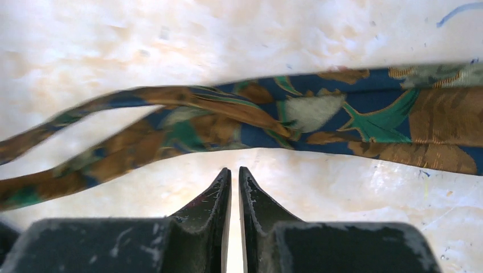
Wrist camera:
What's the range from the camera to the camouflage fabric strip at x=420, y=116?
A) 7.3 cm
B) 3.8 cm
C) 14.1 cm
C)
